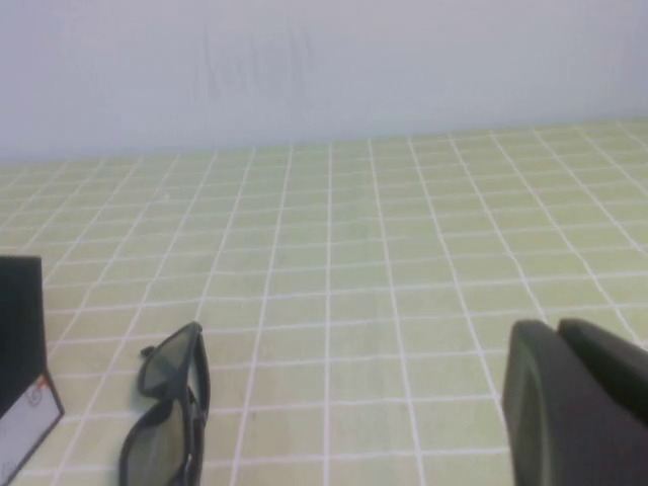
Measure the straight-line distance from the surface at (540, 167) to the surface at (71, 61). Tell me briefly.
My estimate is 56.7 centimeters.
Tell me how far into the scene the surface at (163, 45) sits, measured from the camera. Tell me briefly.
The camera is 73.5 centimeters from the surface at (163, 45).
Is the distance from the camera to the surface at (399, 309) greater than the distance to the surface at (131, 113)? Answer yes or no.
no
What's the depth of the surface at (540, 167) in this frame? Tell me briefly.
The camera is 65.4 centimeters from the surface at (540, 167).
